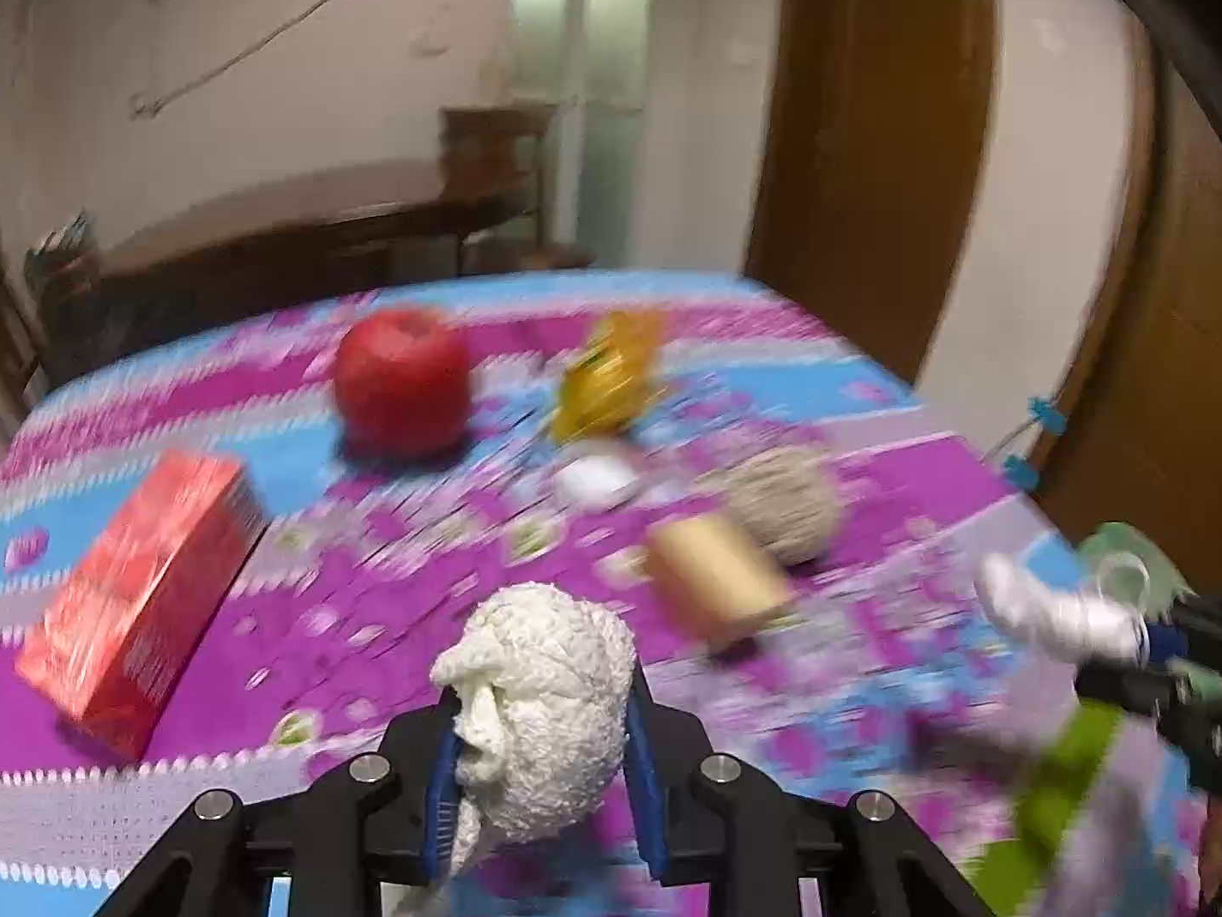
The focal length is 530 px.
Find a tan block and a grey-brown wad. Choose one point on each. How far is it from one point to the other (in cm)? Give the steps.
Tan block: pixel (719, 585), depth ≈ 17.7 cm
Grey-brown wad: pixel (791, 503), depth ≈ 20.3 cm
Difference in the image plane ≈ 5.2 cm
Depth difference = 20.3 - 17.7 = 2.6 cm
Total distance = sqrt(difference in the image plane^2 + depth difference^2) = sqrt(5.2^2 + 2.6^2) = 5.8 cm
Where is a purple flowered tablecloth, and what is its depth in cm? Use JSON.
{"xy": [341, 551], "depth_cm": 21.2}
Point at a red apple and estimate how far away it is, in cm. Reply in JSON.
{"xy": [403, 392], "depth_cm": 22.2}
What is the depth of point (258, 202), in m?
0.928
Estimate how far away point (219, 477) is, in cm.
18.7
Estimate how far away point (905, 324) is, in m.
1.360
